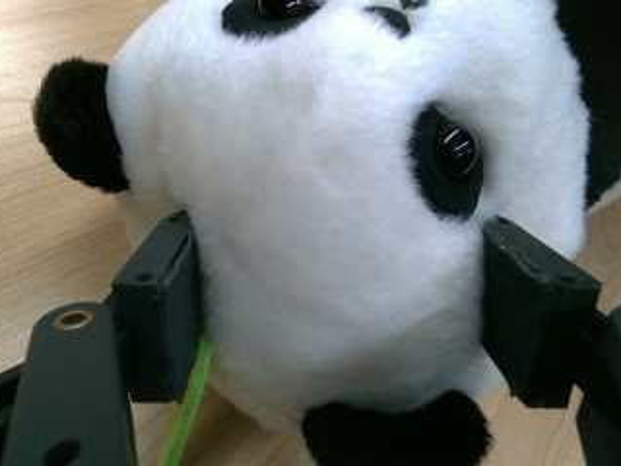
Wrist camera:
### what depth is the surface at (497, 199) at
[cm] Answer in a sentence.
Its depth is about 8.4 centimetres.

### what depth is the surface at (375, 47) at
[cm] Answer in a sentence.
Its depth is about 7.5 centimetres.

### what depth is the surface at (245, 325) at
[cm] Answer in a sentence.
Its depth is about 8.3 centimetres.

### what depth is the surface at (381, 369) at
[cm] Answer in a sentence.
Its depth is about 7.8 centimetres.

